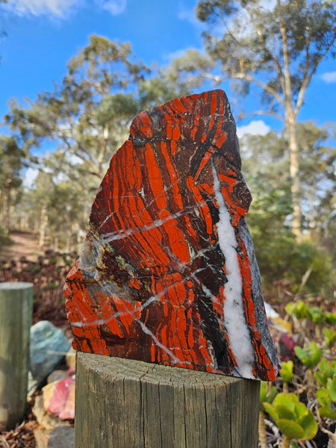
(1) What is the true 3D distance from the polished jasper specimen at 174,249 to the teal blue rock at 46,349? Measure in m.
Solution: 0.625m
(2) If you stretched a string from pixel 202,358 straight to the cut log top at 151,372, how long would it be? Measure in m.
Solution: 0.047m
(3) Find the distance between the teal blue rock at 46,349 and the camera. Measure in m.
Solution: 0.954m
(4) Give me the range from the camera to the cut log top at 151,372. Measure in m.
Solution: 0.413m
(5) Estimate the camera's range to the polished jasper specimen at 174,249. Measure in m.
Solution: 0.434m
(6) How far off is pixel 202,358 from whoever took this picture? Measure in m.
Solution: 0.419m
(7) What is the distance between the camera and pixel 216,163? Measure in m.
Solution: 0.429m
